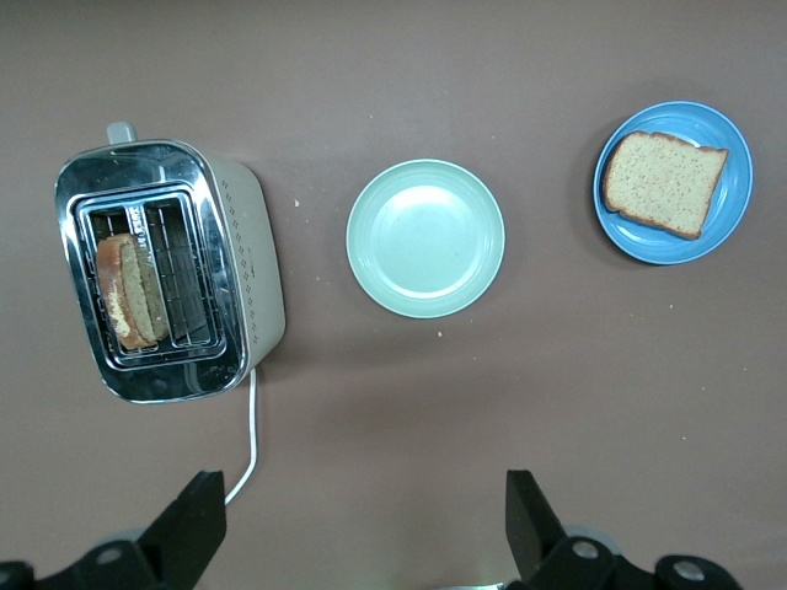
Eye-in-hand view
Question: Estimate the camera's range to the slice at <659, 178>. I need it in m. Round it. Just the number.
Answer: 0.59

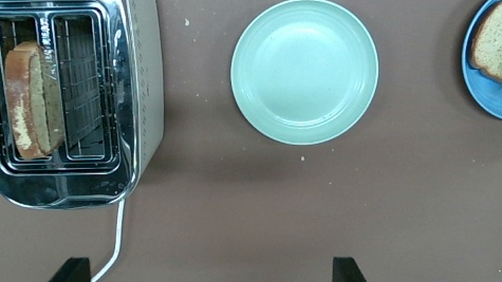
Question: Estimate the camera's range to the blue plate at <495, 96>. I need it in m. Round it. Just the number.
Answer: 0.58

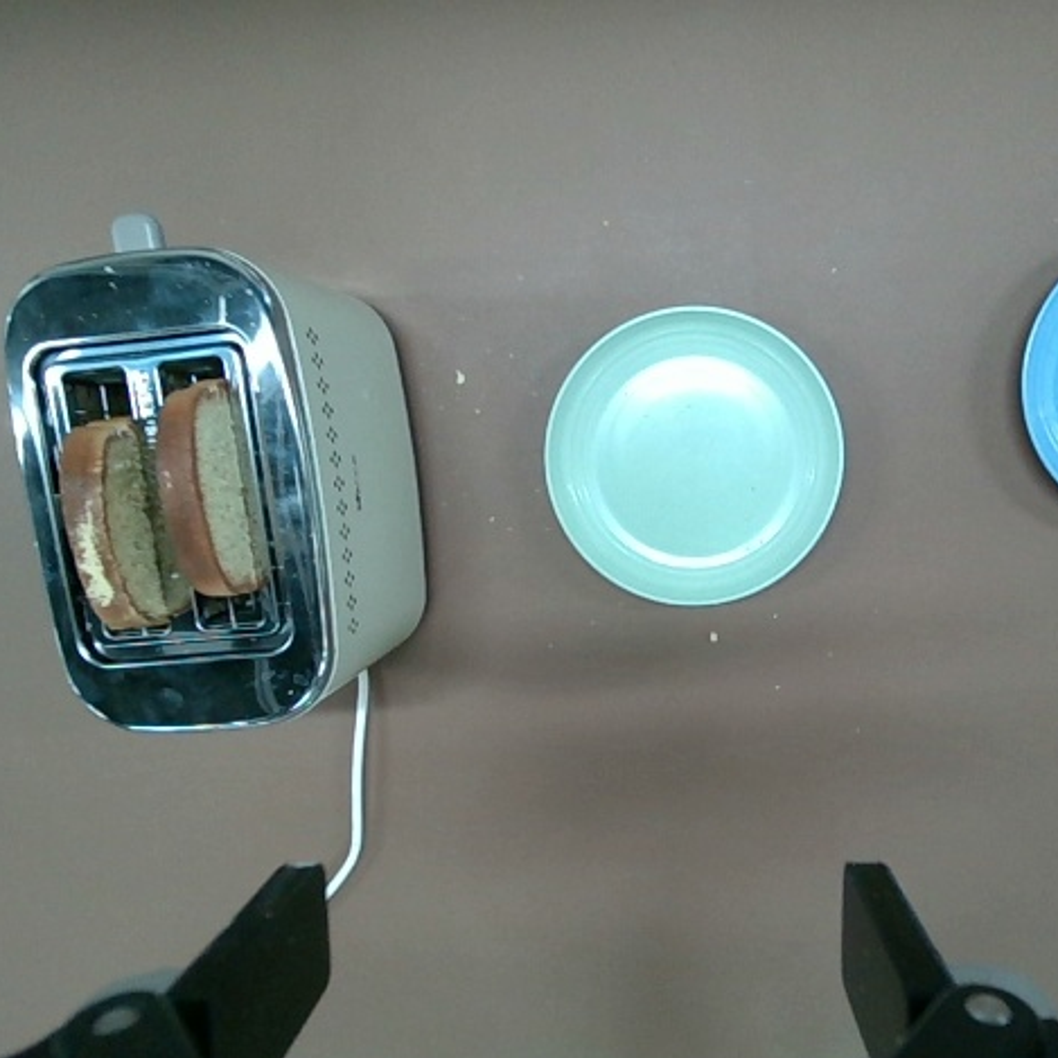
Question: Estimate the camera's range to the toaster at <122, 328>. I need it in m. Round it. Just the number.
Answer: 0.43

